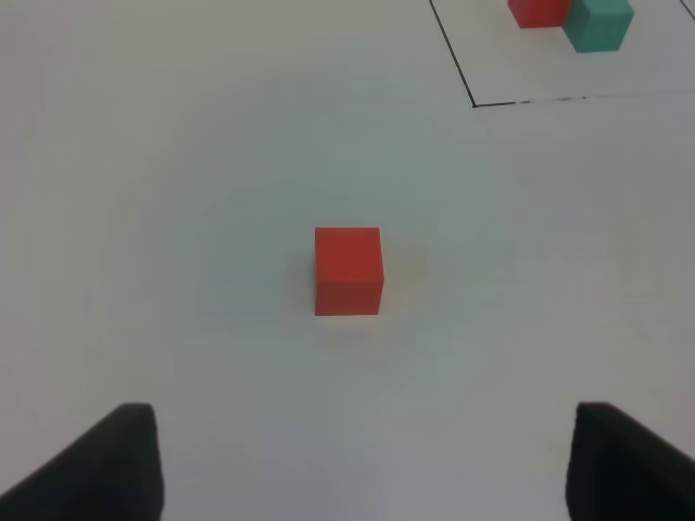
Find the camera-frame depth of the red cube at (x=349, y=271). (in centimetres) The camera is 35.6 cm from the red cube at (x=349, y=271).
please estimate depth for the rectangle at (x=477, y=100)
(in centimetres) Approximately 49.4 cm.
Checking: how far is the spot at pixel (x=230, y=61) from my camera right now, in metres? The depth is 0.514 m.
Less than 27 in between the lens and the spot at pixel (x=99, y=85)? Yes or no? yes
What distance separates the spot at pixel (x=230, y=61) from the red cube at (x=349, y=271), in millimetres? Straight line: 242 mm.
